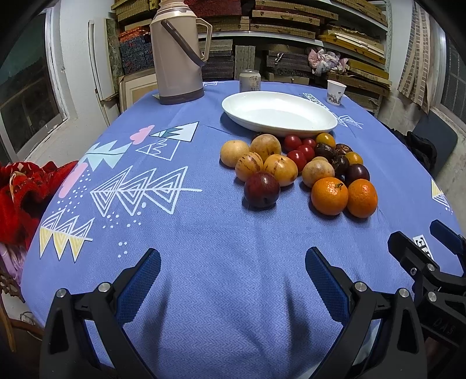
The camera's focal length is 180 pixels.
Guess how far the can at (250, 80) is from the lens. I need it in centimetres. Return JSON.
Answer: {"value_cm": 43.7}
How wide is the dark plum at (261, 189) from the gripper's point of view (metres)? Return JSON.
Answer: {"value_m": 0.039}
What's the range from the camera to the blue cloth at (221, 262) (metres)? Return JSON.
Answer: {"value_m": 0.160}
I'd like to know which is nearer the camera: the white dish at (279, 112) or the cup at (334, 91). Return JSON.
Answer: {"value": "white dish"}
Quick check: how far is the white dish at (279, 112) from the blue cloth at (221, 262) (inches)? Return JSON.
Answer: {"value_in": 14.8}
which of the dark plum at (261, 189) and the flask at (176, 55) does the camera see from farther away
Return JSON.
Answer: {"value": "flask"}
